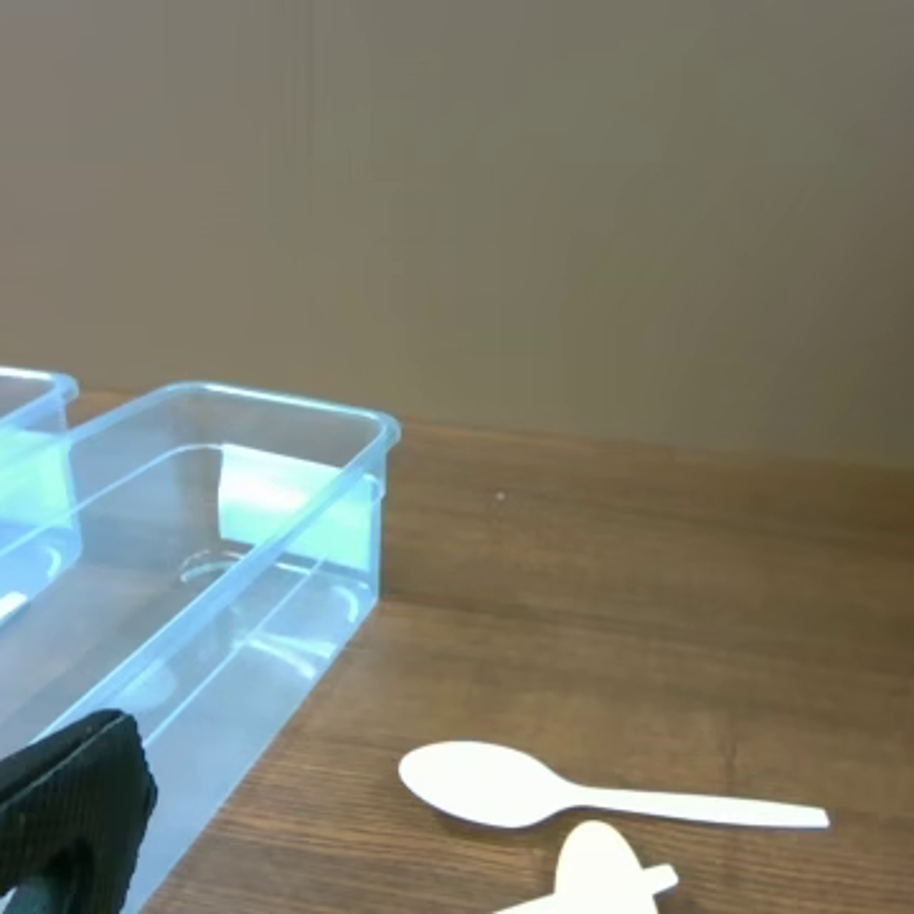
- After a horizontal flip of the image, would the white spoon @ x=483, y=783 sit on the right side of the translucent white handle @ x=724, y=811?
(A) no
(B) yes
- (B) yes
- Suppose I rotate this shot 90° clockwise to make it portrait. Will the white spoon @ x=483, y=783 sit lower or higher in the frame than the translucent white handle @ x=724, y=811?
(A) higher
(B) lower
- (A) higher
